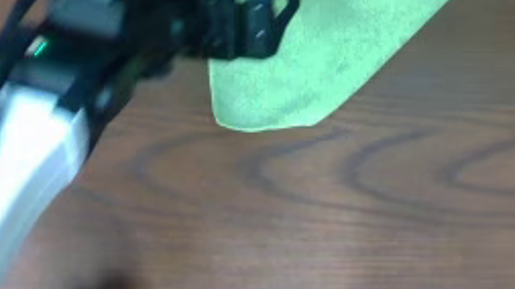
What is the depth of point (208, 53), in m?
0.704
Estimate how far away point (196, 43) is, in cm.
70.0
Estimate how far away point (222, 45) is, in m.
0.695
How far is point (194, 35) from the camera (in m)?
0.690
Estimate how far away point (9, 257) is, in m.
0.504
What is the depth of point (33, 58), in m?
0.552
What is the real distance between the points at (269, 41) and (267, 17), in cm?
1.9
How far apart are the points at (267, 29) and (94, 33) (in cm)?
14.6
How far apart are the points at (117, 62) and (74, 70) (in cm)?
3.8
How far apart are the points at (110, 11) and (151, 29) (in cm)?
6.3
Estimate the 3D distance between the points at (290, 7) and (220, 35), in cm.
8.2
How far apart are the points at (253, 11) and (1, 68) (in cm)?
20.9
